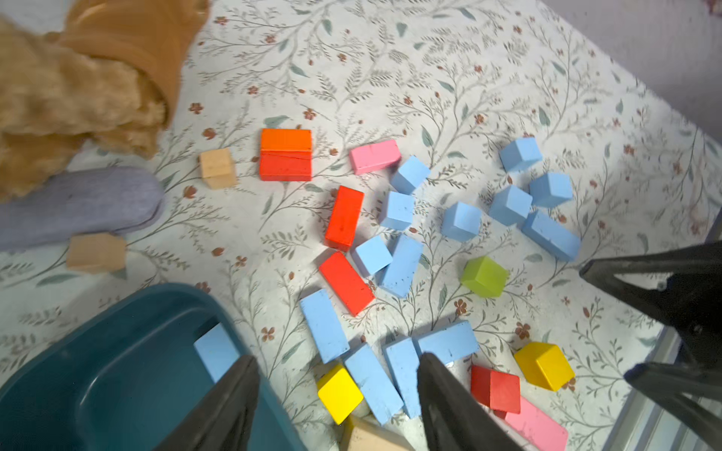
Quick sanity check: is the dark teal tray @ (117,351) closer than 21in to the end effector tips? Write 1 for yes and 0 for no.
1
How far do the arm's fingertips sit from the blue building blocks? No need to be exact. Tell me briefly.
It measures 8in.
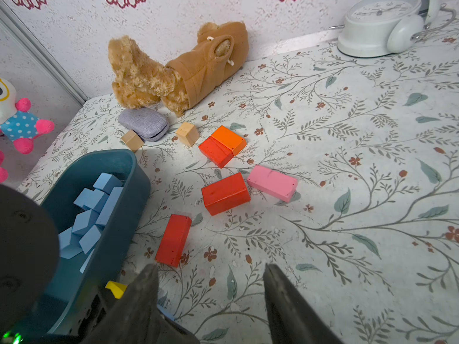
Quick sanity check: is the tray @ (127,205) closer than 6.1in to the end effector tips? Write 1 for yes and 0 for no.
0
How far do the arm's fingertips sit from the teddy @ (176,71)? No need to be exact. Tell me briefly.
It measures 14in.
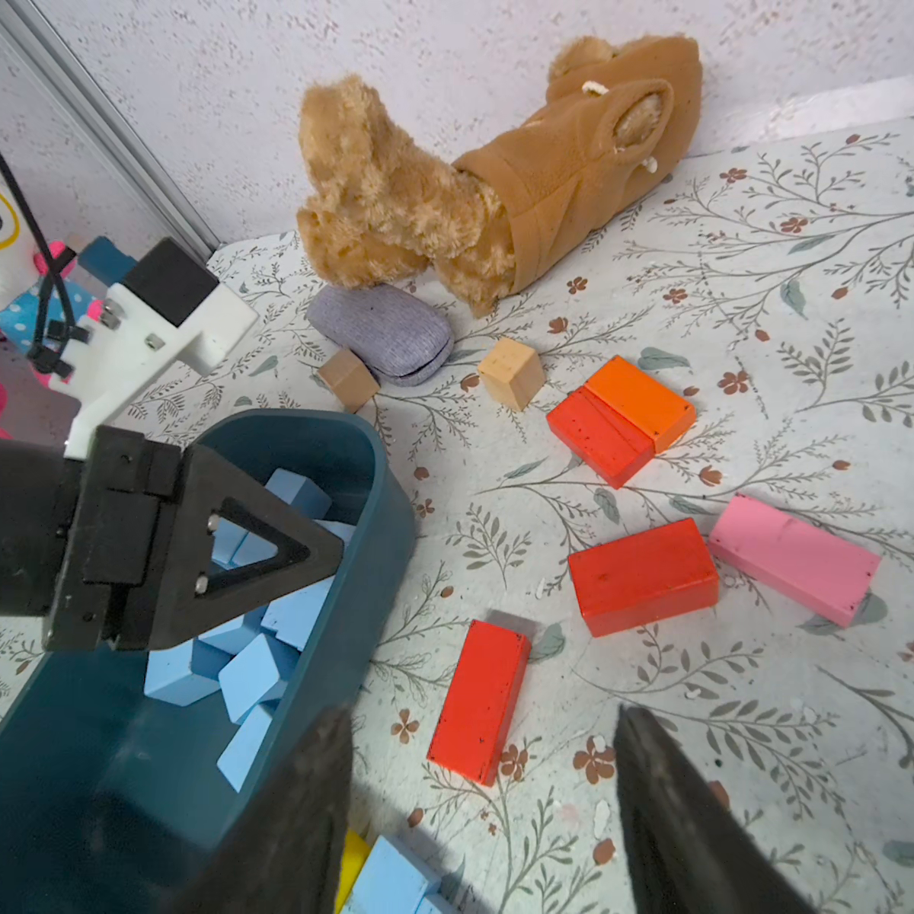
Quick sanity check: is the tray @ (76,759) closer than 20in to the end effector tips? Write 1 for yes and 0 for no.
1
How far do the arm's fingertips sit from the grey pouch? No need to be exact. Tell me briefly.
It measures 12in.
